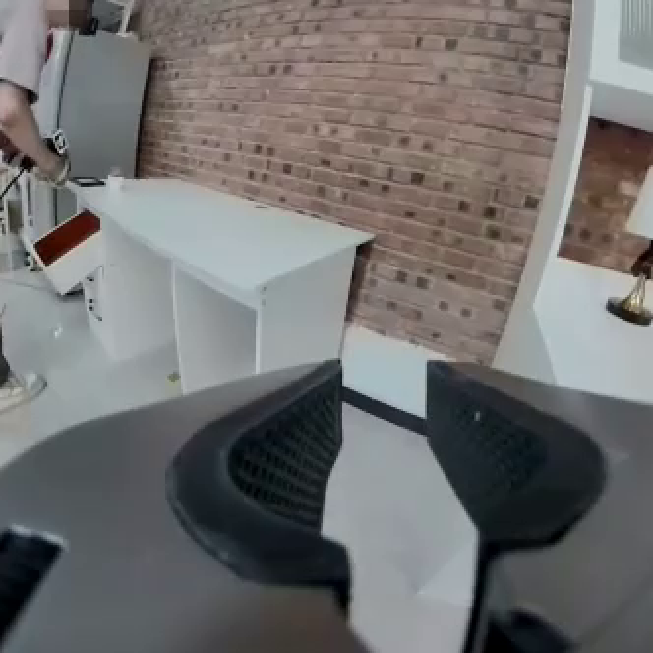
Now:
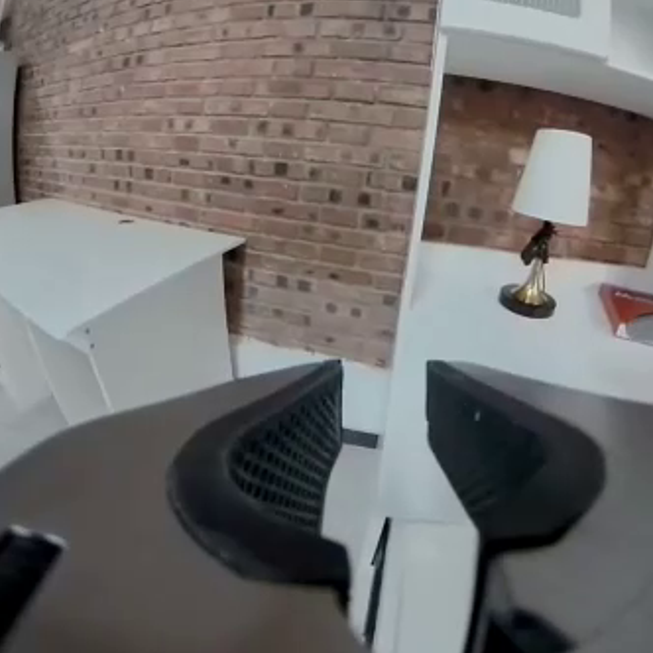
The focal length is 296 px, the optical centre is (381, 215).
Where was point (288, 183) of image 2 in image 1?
[422, 191]
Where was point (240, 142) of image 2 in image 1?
[382, 151]
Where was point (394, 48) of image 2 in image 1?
[527, 85]
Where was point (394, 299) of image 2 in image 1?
[504, 304]
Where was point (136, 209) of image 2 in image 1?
[268, 198]
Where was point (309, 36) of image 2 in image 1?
[453, 68]
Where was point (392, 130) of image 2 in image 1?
[521, 155]
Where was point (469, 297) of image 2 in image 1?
[573, 309]
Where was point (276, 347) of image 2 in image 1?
[383, 337]
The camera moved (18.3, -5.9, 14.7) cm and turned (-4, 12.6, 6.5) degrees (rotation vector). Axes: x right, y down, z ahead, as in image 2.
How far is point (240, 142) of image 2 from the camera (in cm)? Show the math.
In image 1: (382, 151)
Lens distortion: too large to triangulate
Depth ~ 85.6 cm
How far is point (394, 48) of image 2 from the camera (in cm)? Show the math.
In image 1: (527, 85)
Lens distortion: too large to triangulate
Depth ~ 75.0 cm
